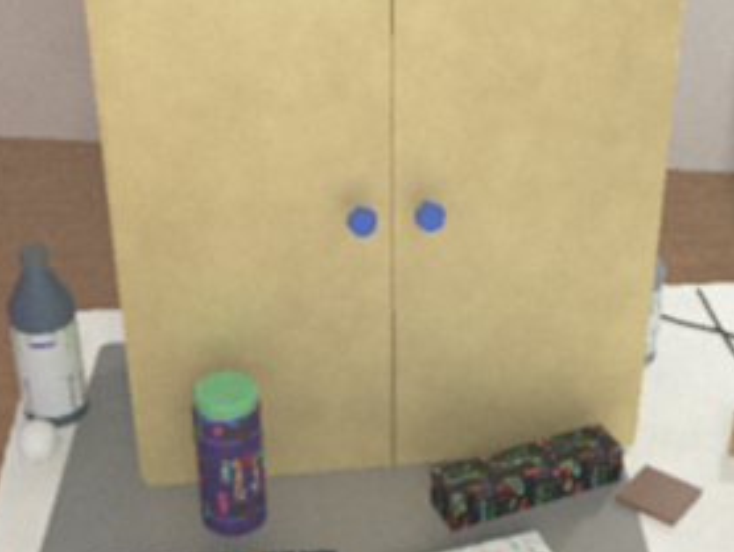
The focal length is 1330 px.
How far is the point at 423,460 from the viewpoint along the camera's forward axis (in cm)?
133.9

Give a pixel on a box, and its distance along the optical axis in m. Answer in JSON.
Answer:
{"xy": [526, 476], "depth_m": 1.265}

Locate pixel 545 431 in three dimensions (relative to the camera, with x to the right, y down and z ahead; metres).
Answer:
(0.175, 0.154, 1.340)

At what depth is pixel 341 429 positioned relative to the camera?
1306mm

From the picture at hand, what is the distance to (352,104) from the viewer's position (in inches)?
44.48

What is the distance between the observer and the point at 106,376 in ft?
4.837

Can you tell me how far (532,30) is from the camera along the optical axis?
111.8 centimetres

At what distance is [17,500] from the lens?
1297 millimetres

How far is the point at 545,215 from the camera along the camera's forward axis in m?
1.212

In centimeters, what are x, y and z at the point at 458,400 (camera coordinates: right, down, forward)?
(8.8, 12.0, 130.6)

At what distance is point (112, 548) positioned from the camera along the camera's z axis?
124.0 cm
